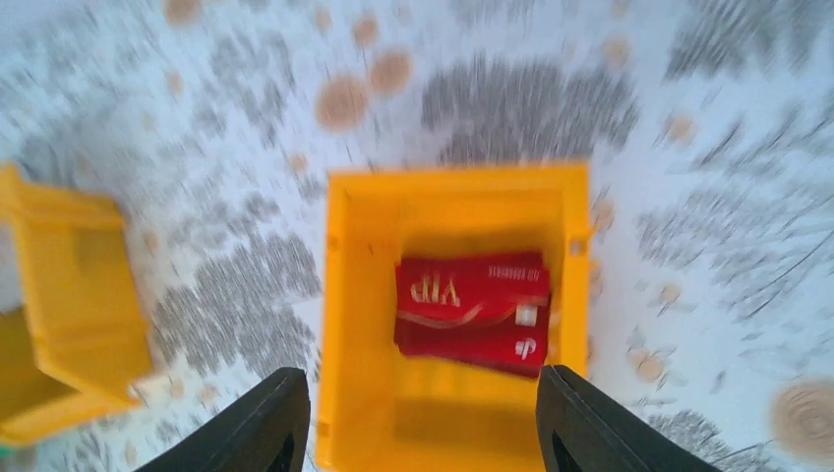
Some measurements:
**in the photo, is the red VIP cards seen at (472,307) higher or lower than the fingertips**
higher

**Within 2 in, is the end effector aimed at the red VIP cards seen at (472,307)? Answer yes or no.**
no

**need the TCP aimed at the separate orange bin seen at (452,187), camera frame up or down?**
up

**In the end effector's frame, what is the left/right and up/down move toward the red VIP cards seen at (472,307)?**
right 1.0 in; down 2.5 in

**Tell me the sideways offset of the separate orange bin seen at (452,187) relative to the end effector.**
right 0.4 in

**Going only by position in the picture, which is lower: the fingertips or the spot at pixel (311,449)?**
the spot at pixel (311,449)

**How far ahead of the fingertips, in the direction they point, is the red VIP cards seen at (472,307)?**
5.0 in

